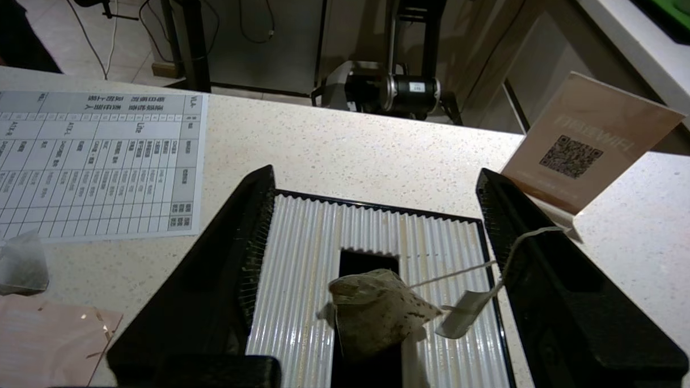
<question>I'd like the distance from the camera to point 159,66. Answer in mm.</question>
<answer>I'd say 1762 millimetres.</answer>
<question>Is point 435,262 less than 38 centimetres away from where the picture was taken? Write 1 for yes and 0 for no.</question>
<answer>1</answer>
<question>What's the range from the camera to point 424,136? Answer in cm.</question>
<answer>The camera is 48.3 centimetres from point 424,136.</answer>
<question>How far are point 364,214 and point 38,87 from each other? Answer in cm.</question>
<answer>I'd say 45.9 centimetres.</answer>
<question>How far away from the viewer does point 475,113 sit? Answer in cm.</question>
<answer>Point 475,113 sits about 161.3 centimetres away.</answer>
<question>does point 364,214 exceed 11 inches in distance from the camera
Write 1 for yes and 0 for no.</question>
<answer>0</answer>
